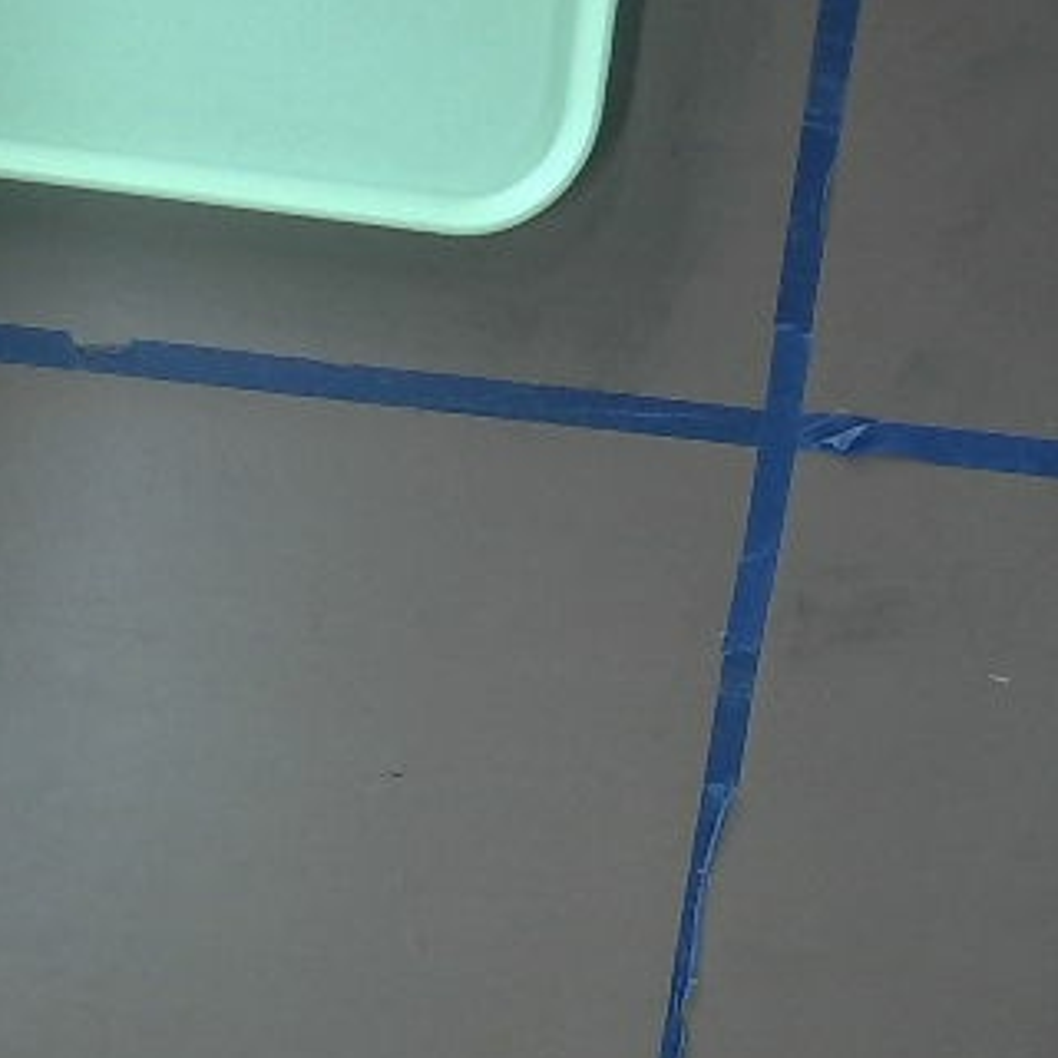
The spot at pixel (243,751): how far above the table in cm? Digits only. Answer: 0.0
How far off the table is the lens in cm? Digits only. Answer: 41.5
